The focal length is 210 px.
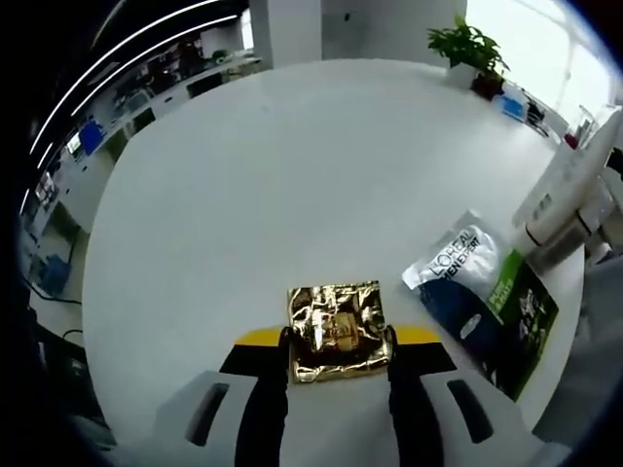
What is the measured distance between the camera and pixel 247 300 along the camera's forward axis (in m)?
0.134

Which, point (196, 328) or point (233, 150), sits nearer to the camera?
point (196, 328)

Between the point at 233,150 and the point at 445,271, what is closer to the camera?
the point at 445,271

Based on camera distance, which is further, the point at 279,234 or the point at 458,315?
the point at 279,234

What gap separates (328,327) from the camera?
0.122 meters

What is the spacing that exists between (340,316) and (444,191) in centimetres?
16.4

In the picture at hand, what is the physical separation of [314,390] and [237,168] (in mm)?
235

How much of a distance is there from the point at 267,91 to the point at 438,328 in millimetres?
570

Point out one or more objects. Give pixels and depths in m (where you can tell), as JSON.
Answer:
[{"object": "round white table", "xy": [243, 175], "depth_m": 0.208}, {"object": "crinkled gold sachet", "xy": [336, 332], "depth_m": 0.121}, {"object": "tall white tube", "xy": [569, 180]}, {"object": "potted plant", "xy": [467, 44]}]

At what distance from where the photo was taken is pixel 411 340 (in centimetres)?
8.2

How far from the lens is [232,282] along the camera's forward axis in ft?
0.461

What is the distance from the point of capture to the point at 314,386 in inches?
4.06

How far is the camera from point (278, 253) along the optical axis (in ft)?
0.506

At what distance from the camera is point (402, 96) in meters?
0.368

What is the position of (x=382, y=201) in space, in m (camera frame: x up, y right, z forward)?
(0.034, 0.046, 0.181)

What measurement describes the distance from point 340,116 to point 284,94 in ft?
0.644

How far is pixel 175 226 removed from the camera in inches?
6.78

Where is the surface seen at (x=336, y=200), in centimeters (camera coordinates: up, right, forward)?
(3.5, 0.4, 18.2)
